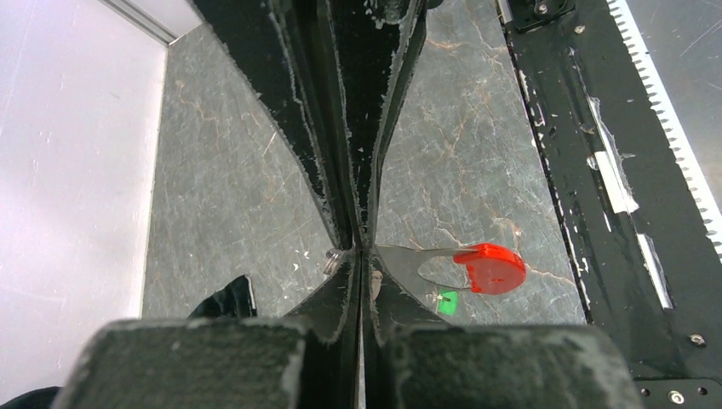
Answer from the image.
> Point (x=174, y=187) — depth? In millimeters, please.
It's 717 mm away.
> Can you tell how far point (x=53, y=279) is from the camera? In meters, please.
That's 0.591 m.
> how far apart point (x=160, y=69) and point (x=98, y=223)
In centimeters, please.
Estimated: 39.7 cm.
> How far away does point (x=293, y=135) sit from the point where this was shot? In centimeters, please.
8.7 cm or so.
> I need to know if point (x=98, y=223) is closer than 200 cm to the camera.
yes
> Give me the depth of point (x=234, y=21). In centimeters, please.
Maybe 6.9 cm.
